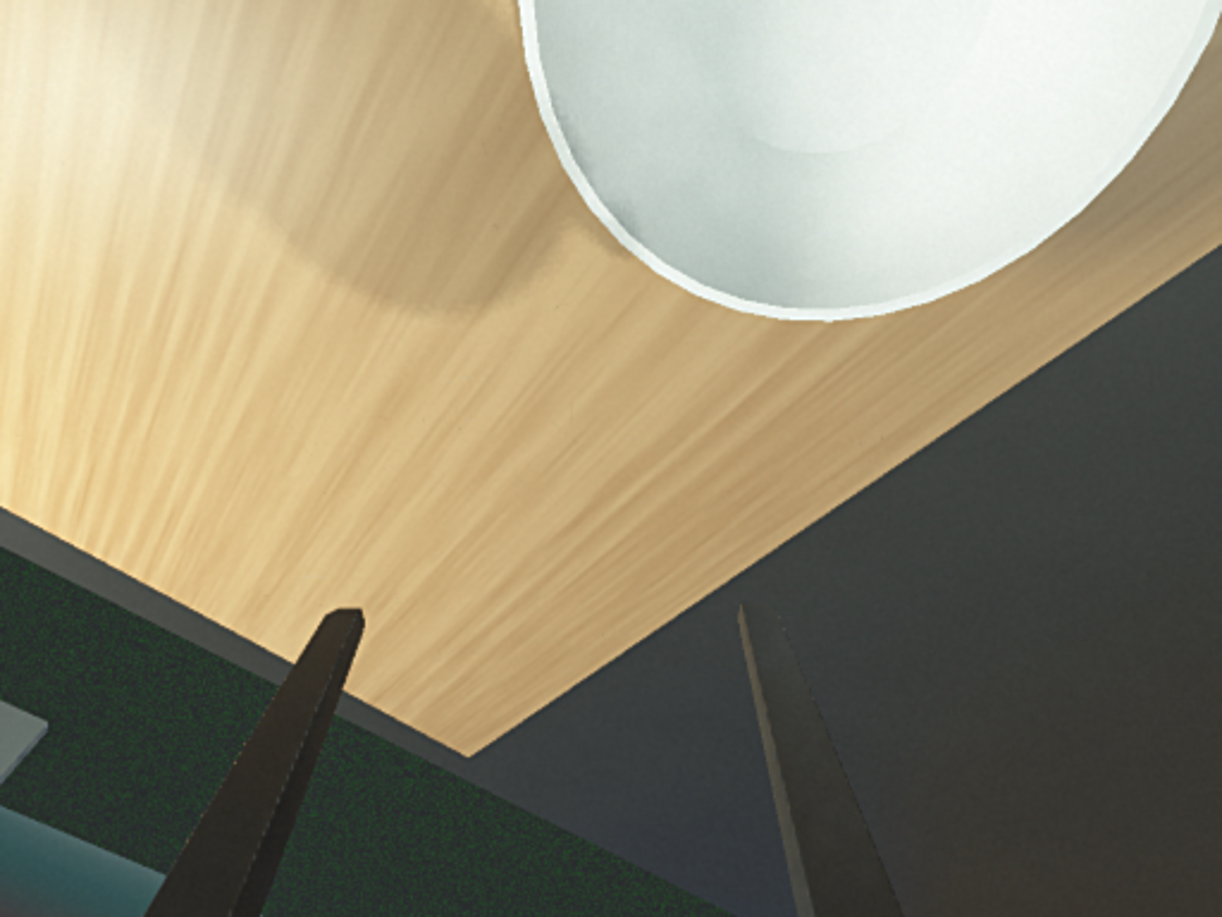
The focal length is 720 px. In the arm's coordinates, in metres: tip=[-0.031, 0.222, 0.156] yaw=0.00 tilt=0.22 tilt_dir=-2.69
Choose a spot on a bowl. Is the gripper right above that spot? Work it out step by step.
Bowl: at (850, 132)
Where the gripper would land: (662, 269)
Offset right in the picture ~ 0.047 m
Offset up in the picture ~ 0.042 m
Picture right, in the arm's axes = (cos(yaw), sin(yaw)) = (cos(0.00), sin(0.00)) = (1.000, 0.000)
Picture up, in the arm's axes = (-sin(yaw), cos(yaw)) = (0.000, 1.000)
Move = offset right * picture right + offset up * picture up = 0.047 * (1.000, 0.000) + 0.042 * (0.000, 1.000) = (0.047, 0.042) m
Target = tip + move = (-0.031, 0.222) + (0.047, 0.042) = (0.016, 0.264) m
Distance to move = sqrt(0.047**2 + 0.042**2) = 0.063 m
Lined up (within 0.02 m)? 0.063 >= 0.02, so no
